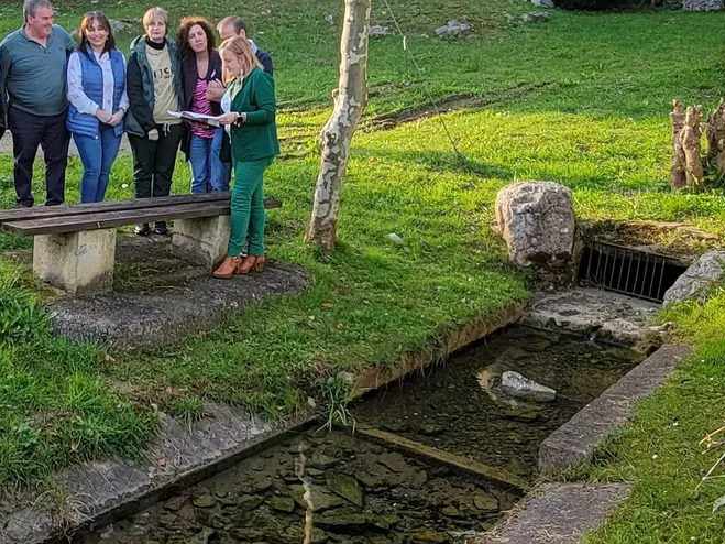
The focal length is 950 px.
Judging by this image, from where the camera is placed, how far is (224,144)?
7286 mm

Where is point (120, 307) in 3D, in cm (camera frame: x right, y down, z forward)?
(-154, 23, 594)

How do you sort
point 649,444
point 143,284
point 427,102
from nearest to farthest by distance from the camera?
1. point 649,444
2. point 143,284
3. point 427,102

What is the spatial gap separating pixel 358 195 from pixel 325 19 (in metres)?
12.8

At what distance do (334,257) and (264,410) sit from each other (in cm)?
233

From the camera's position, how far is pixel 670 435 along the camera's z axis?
5.43 m

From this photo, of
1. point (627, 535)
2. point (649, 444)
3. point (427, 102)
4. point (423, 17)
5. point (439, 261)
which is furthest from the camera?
point (423, 17)

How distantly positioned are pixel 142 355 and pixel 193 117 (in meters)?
2.01

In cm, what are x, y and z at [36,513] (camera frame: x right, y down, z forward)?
(-153, 114, 436)

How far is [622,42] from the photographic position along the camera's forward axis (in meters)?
20.4

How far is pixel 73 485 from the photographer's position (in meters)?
4.58

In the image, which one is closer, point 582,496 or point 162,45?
point 582,496

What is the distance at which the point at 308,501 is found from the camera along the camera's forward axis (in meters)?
4.98

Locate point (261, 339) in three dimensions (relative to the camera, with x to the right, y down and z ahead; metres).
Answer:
(-0.67, 0.44, 6.20)

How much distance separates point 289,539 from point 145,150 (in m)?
3.66

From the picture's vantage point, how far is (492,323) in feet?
24.8

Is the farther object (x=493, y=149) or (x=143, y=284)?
(x=493, y=149)

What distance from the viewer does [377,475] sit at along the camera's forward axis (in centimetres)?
534

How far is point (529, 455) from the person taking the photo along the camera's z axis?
5734 mm

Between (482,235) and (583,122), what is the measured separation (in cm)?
482

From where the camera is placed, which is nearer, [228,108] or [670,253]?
[228,108]

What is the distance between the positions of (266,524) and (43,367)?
5.12 feet

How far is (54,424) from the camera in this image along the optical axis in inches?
186
